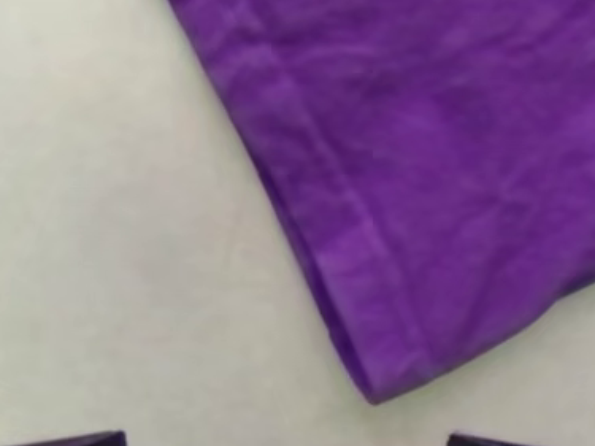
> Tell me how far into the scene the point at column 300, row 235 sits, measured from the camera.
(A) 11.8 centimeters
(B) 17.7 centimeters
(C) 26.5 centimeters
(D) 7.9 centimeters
B
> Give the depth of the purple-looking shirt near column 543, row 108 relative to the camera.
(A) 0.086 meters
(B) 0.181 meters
B
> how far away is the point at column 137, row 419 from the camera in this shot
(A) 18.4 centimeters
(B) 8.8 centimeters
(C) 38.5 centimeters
A
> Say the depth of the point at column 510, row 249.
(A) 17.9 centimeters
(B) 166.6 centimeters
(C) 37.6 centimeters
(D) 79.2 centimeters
A
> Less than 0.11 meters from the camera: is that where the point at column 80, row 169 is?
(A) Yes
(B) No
B
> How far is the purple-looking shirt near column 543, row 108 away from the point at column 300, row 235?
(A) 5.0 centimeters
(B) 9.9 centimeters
B
